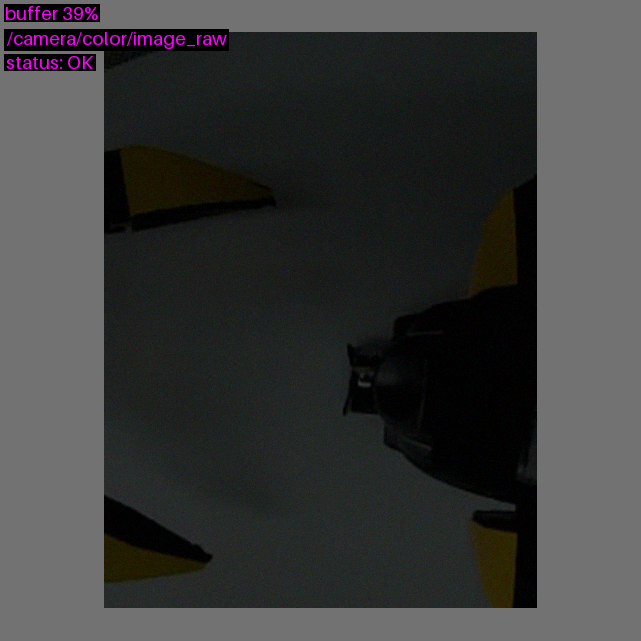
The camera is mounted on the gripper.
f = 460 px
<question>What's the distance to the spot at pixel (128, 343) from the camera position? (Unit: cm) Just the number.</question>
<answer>21</answer>
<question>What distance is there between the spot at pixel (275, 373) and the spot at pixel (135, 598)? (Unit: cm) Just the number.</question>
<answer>15</answer>
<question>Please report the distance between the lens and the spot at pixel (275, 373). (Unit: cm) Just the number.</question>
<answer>19</answer>
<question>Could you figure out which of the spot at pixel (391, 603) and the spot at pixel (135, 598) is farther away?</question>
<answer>spot at pixel (135, 598)</answer>
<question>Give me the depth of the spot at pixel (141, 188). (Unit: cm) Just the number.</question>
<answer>13</answer>
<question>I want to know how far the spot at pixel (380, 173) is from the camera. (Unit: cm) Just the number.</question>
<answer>19</answer>
